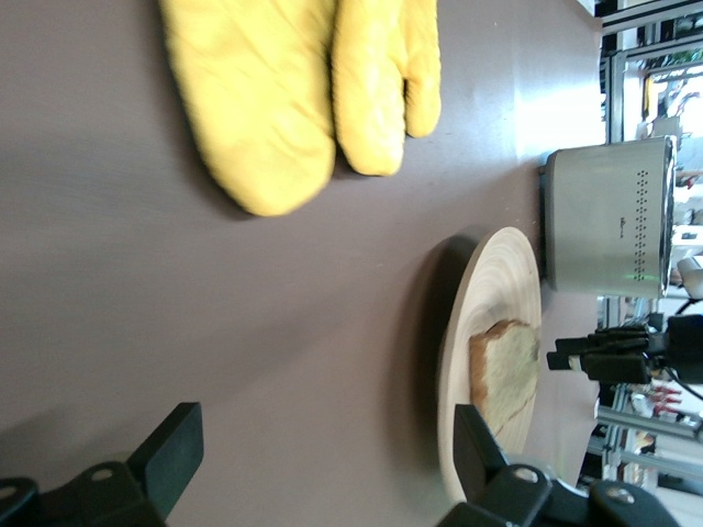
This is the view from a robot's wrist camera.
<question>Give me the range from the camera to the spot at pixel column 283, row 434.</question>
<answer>The spot at pixel column 283, row 434 lies at roughly 25.5 cm from the camera.</answer>
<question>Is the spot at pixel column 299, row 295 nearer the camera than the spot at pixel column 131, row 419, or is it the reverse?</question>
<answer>The nearer to the camera, of the spot at pixel column 299, row 295 and the spot at pixel column 131, row 419, is the spot at pixel column 131, row 419.</answer>
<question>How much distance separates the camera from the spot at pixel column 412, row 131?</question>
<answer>The spot at pixel column 412, row 131 has a depth from the camera of 34.4 cm.</answer>
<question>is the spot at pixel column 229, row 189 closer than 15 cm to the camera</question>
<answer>no</answer>
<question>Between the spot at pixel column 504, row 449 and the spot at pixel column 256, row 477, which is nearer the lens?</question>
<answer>Of the two, the spot at pixel column 256, row 477 and the spot at pixel column 504, row 449, the one nearest the camera is the spot at pixel column 256, row 477.</answer>
